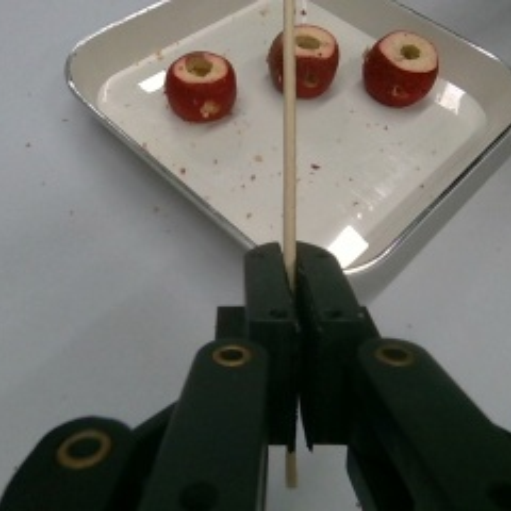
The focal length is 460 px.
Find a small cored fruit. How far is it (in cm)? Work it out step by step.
Position in the image: (203, 90)
Opposite edges: (165, 87), (235, 87)
Size in pixels = 235 - 165 = 70 px
Physical size ~ 2.8 cm
Depth = focal length * physical size / size in pixels = 460 * 2.8 / 70 = 18.4 cm
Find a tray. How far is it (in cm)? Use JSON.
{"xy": [386, 158], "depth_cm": 18.7}
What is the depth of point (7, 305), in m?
0.148
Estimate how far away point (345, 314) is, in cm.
7.0
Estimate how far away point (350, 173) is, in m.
0.181
